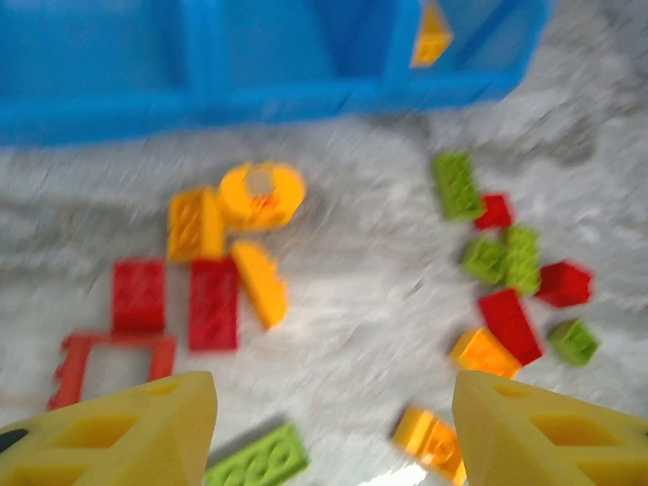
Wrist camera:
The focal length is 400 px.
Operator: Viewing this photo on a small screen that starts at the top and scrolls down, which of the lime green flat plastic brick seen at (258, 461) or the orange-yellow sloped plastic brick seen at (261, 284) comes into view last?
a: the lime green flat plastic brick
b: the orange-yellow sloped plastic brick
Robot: a
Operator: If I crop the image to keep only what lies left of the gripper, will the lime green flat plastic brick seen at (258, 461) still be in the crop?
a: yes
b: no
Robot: a
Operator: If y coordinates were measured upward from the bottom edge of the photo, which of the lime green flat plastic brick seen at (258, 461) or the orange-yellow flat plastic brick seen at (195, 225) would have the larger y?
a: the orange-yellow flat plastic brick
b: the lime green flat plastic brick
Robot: a
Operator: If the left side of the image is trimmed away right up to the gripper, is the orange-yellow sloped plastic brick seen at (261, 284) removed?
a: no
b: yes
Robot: b
